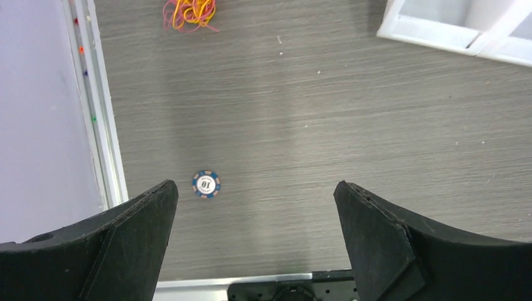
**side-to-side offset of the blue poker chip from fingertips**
Left: 0.082 meters.

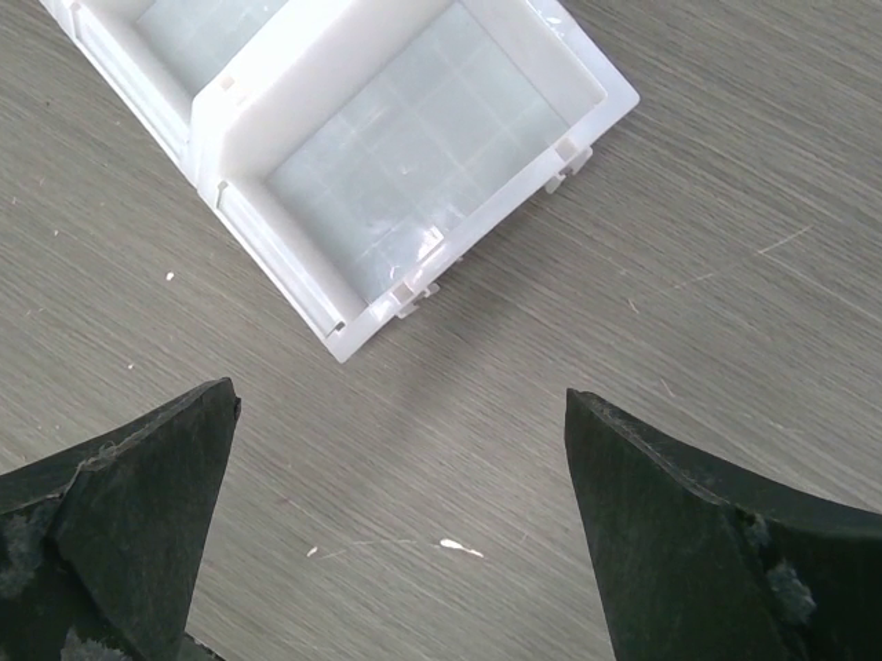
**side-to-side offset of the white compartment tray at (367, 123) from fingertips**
Left: 0.020 meters.

